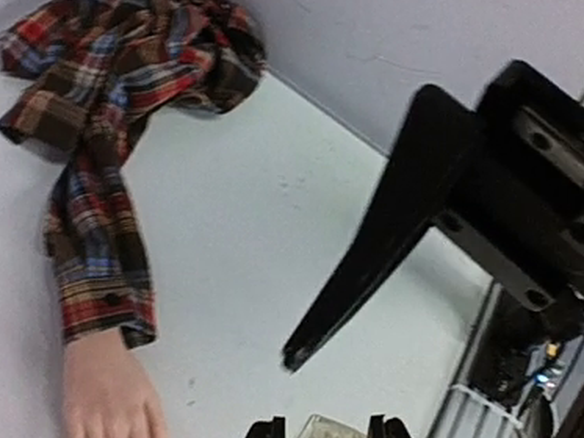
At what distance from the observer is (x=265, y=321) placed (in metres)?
0.55

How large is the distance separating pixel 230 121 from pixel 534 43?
0.40m

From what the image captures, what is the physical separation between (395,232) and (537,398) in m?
0.58

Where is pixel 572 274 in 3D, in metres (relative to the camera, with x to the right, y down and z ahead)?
(0.089, 0.019, 0.155)

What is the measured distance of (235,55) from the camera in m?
0.71

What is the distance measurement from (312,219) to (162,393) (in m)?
0.28

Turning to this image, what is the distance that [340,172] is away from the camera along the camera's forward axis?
703mm

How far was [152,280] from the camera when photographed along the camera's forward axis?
1.739 ft

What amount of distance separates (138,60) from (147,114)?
0.07 m

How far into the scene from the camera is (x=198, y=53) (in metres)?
0.64

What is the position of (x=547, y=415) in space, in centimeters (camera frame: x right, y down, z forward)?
(31.0, 25.1, 58.0)

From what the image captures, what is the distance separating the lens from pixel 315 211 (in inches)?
25.69

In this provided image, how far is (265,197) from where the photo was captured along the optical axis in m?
0.64

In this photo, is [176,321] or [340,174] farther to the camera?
[340,174]

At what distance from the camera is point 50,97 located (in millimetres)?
530

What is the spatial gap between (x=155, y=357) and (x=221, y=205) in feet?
0.65

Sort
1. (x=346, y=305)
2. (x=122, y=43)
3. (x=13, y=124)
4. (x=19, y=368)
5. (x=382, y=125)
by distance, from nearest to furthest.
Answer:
1. (x=346, y=305)
2. (x=19, y=368)
3. (x=13, y=124)
4. (x=122, y=43)
5. (x=382, y=125)

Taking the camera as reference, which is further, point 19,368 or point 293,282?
point 293,282

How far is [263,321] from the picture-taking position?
548 mm

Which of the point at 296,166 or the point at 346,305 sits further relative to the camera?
the point at 296,166

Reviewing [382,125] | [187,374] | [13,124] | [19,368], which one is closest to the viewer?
[19,368]

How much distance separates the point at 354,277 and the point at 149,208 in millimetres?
482

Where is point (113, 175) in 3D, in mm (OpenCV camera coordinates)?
(-185, -42, 531)
